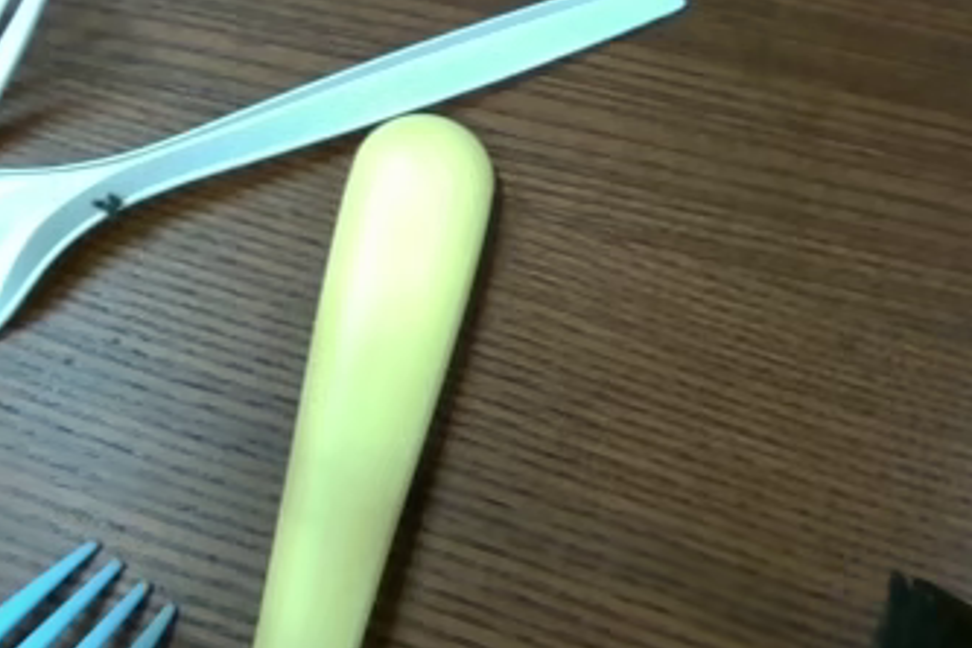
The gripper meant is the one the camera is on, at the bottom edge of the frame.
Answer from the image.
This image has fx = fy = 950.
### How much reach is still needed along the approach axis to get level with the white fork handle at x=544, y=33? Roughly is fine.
~9 cm

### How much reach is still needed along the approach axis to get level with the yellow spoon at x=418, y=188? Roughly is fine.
~7 cm

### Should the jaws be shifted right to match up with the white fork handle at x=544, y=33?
yes

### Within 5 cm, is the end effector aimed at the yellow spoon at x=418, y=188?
yes

